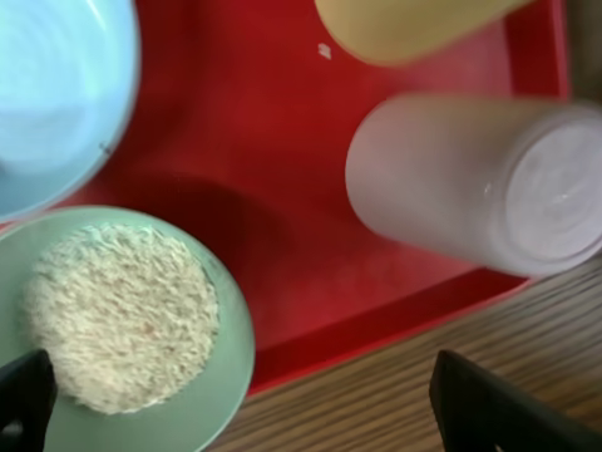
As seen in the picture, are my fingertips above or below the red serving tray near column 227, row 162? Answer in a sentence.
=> The fingertips appear below the red serving tray near column 227, row 162 in the picture.
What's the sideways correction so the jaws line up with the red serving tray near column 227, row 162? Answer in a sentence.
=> Compared with the fingertips, the red serving tray sits off to the side by 8 mm to the left.
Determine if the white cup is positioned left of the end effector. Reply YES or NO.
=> NO.
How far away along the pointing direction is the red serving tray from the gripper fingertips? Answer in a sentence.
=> The forward distance from the fingertips along the approach axis to the red serving tray is 117 mm.
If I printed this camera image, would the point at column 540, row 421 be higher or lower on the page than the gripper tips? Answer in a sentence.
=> The point at column 540, row 421 is lower in the camera image.
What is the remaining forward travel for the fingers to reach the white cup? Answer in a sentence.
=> Ignoring sideways offset, the white cup is ahead of the fingertips along the gripper's axis by 44 mm.
